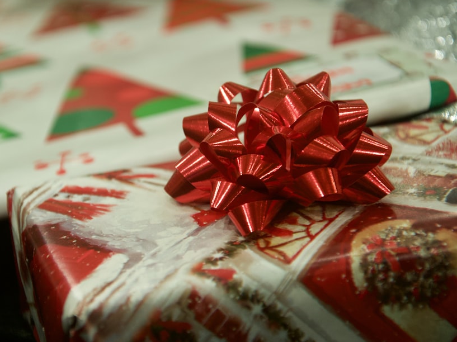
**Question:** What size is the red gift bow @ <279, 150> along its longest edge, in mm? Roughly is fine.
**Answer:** I'd say 73 millimeters.

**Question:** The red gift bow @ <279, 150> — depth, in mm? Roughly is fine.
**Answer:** Its depth is about 275 millimeters.

